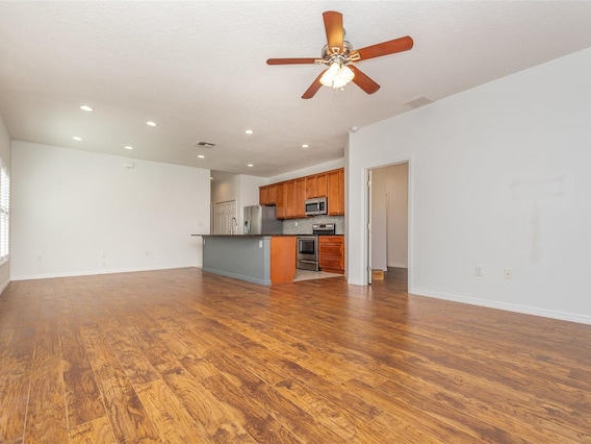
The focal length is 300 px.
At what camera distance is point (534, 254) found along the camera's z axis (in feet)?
11.0

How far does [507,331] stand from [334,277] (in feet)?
11.8

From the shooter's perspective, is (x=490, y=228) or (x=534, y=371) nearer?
(x=534, y=371)

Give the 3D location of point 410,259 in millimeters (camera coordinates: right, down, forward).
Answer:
(1723, 554, 4476)

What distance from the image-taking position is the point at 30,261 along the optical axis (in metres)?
5.93

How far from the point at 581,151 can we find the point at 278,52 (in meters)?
3.25

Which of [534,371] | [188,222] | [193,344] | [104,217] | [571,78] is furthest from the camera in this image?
[188,222]

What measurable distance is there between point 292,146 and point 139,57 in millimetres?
3585

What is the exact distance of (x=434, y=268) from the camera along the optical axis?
13.8 feet

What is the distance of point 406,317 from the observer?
3244 mm

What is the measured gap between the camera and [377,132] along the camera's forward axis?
4.97 m

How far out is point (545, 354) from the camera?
2.26 metres

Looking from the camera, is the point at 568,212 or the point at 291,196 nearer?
the point at 568,212

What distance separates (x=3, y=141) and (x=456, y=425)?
22.2 ft

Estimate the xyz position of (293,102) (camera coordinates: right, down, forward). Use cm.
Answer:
(-2, -164, 412)

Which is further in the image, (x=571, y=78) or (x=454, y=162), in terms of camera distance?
(x=454, y=162)

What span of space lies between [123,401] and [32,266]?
609 cm

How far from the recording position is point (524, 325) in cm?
295

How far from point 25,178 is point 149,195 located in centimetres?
229

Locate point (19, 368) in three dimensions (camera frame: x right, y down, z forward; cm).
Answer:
(-189, 100, 204)

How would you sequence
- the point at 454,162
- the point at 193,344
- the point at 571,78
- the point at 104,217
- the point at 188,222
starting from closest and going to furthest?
1. the point at 193,344
2. the point at 571,78
3. the point at 454,162
4. the point at 104,217
5. the point at 188,222

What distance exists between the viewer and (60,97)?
3893 millimetres

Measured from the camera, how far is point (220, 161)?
753cm
